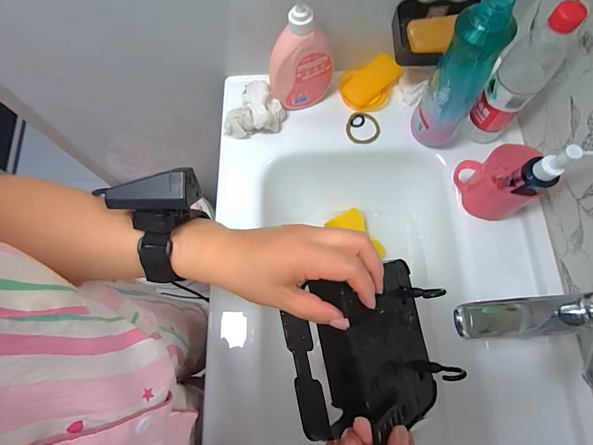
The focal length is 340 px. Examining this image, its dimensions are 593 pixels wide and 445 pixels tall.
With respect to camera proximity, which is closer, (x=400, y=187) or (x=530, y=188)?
(x=530, y=188)

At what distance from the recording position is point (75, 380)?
23.7 cm

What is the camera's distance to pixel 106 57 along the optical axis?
26.32 inches

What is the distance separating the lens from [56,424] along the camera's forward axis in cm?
23.3

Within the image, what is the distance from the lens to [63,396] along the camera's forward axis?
0.230m

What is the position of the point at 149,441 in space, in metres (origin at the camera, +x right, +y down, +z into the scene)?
(-0.122, 0.182, 0.283)

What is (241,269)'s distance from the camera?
269 mm

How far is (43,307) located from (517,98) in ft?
1.899

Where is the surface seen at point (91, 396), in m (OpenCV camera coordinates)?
(-0.147, 0.125, 0.244)

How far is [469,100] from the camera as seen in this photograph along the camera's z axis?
0.462 m

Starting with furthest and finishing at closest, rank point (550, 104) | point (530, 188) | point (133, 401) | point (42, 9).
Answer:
point (42, 9), point (550, 104), point (530, 188), point (133, 401)

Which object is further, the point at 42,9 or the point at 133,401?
the point at 42,9

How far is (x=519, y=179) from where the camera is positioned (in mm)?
446

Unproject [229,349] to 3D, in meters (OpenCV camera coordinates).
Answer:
(-0.102, 0.193, 0.518)

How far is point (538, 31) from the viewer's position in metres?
0.537

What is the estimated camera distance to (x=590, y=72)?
1.395ft

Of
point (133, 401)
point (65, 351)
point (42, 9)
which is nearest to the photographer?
point (65, 351)

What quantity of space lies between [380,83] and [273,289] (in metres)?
0.475

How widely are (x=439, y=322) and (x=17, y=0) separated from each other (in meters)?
0.871

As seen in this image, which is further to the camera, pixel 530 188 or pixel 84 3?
pixel 84 3

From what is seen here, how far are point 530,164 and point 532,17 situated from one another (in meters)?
0.268

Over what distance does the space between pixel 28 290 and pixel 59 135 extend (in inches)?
27.41

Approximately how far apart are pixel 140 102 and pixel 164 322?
1.699 ft
